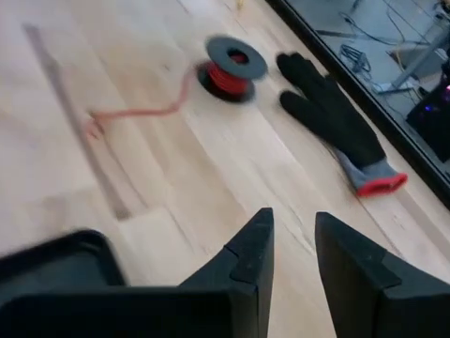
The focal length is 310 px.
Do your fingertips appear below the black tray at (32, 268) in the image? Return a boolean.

False

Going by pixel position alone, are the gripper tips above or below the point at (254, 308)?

Above

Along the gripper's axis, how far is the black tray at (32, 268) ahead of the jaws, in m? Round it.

0.03 meters

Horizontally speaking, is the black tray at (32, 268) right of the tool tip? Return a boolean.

False

